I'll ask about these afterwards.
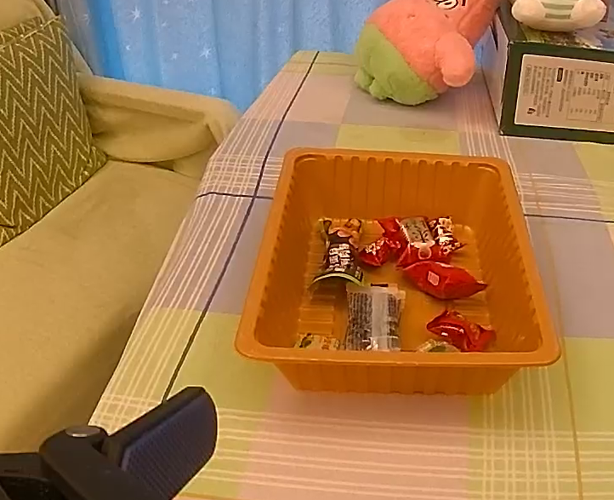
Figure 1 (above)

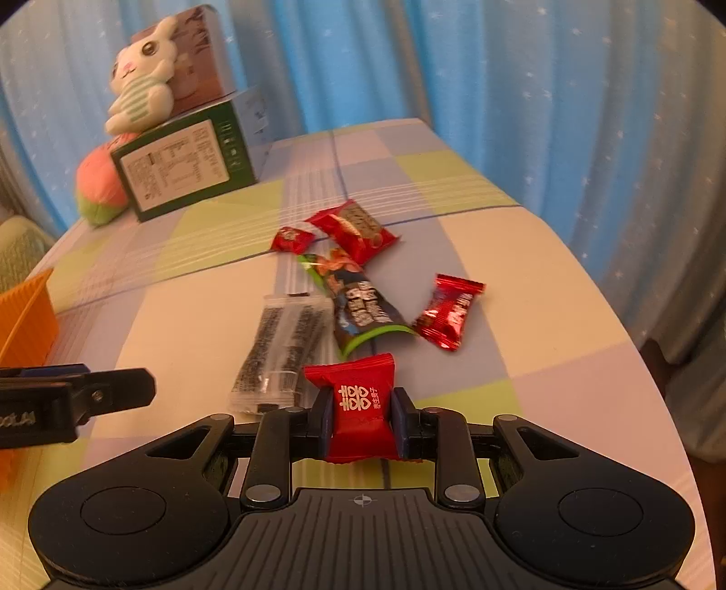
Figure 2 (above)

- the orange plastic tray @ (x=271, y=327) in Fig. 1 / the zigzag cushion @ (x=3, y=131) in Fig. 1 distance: 971 mm
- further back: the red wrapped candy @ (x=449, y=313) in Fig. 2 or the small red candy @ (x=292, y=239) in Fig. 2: the small red candy
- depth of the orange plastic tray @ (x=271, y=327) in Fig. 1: 458 mm
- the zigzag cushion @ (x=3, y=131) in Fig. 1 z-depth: 1170 mm
